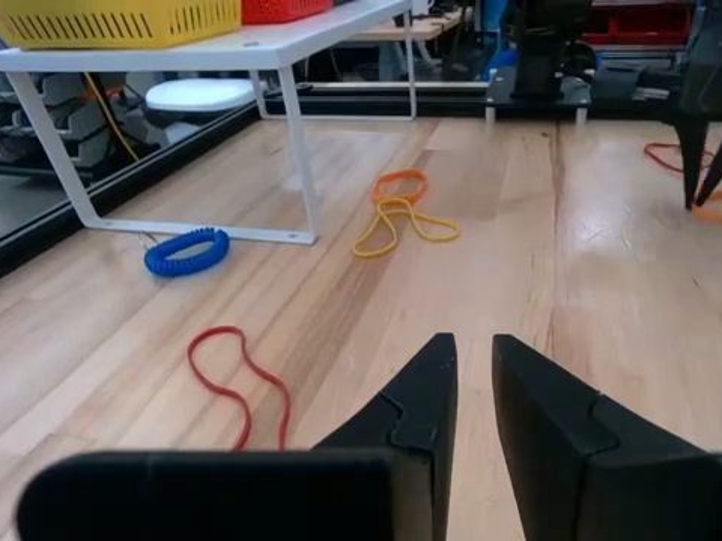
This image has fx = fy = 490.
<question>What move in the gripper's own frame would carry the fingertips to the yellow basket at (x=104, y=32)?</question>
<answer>Left 8.4 inches, then up 3.7 inches, then forward 9.2 inches</answer>
